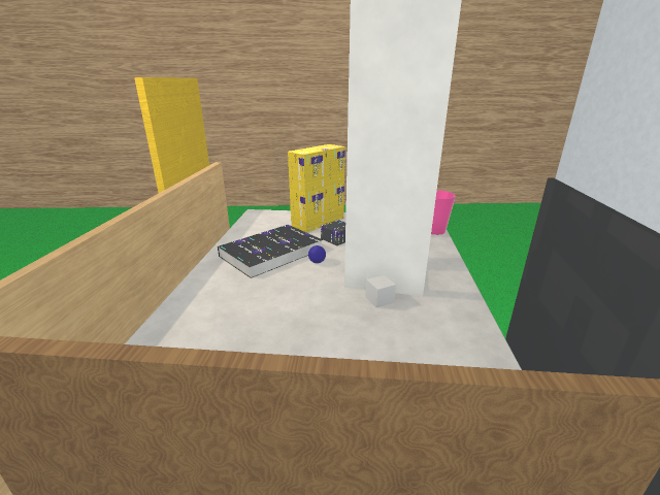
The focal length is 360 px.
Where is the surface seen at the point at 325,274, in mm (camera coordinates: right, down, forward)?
(-10, 62, 808)

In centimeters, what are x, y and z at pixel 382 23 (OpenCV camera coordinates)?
(8.0, -34.2, 54.8)

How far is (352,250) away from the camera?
719mm

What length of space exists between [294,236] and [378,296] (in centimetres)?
33.4

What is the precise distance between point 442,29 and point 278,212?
759 mm

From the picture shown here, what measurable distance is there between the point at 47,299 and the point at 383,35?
2.114 ft

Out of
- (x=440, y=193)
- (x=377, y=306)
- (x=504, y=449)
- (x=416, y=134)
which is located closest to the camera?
(x=504, y=449)

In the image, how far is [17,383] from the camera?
0.34m

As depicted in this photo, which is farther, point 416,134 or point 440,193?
point 440,193

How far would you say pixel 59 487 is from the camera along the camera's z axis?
0.41 m

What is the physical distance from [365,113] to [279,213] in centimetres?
61.9

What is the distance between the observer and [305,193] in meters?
0.97

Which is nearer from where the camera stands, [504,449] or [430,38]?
[504,449]

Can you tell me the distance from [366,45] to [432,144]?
0.19 metres

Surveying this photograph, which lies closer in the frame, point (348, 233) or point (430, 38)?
point (430, 38)

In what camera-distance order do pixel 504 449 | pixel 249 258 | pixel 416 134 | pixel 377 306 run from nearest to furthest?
pixel 504 449
pixel 416 134
pixel 377 306
pixel 249 258

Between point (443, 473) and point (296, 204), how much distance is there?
780 mm

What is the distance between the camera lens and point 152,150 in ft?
5.97

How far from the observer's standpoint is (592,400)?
0.28 metres

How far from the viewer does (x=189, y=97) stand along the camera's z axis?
6.990 ft

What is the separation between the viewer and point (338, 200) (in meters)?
1.09

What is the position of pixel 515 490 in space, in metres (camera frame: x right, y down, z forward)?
(0.174, 0.228, 0.337)

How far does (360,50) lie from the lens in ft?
1.87
